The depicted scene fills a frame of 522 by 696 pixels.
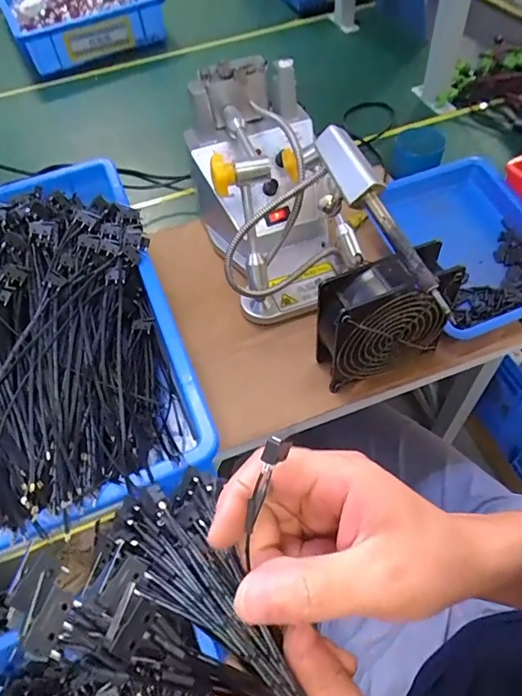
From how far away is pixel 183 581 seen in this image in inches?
9.08

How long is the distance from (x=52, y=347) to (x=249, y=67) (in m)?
0.35

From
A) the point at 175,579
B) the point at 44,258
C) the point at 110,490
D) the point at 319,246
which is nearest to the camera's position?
the point at 175,579

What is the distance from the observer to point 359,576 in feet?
0.66

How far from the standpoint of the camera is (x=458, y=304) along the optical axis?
51.4 centimetres

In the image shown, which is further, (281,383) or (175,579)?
(281,383)

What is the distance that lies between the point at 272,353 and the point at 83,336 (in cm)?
18.8

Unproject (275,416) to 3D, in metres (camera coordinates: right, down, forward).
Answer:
(0.014, 0.066, 0.464)

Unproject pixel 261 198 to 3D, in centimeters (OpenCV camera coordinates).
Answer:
(0.0, -17.1, 54.5)

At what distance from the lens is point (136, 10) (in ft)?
2.86

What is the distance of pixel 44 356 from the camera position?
1.424 ft

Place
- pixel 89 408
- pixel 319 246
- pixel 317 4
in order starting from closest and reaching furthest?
1. pixel 89 408
2. pixel 319 246
3. pixel 317 4

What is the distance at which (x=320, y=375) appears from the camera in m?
0.48

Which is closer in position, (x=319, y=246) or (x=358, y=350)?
(x=358, y=350)

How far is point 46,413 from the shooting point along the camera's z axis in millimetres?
407

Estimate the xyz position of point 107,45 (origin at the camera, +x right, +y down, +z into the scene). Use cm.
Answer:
(-28.8, -56.8, 89.6)

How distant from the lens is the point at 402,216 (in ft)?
1.96

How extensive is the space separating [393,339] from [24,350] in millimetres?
334

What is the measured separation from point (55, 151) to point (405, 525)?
0.94m

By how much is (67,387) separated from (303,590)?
0.31m

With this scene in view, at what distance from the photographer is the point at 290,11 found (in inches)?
42.02

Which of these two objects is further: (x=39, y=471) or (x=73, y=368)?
(x=73, y=368)

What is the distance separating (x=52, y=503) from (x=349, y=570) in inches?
9.23
